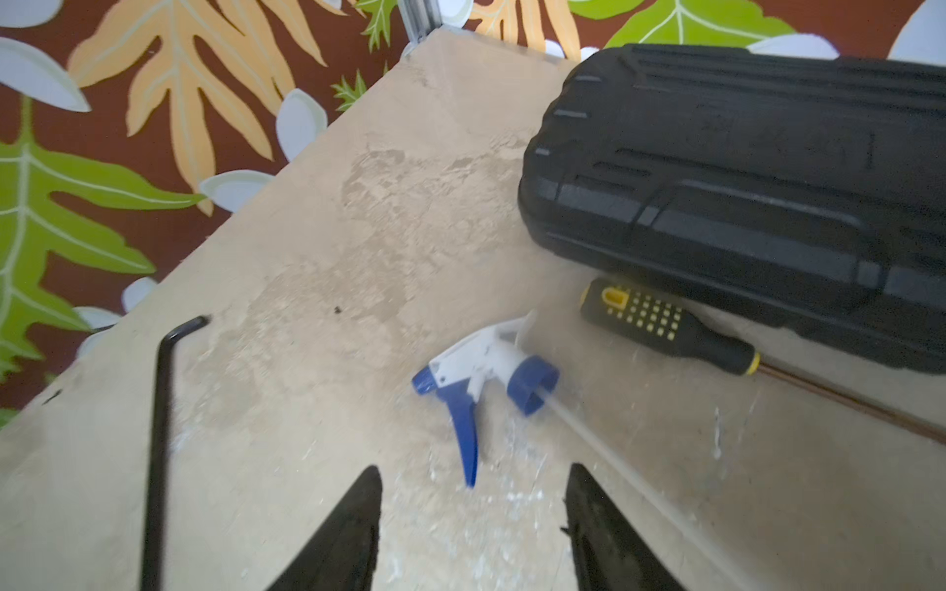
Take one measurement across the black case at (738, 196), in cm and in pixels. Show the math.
Real span ~ 14.4 cm
Opposite edges: (729, 311), (750, 53)
Span in pixels = sqrt((750 - 729)**2 + (311 - 53)**2) = 259 px
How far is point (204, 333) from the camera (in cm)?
28.2
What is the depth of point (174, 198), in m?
0.348
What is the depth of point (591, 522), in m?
0.074
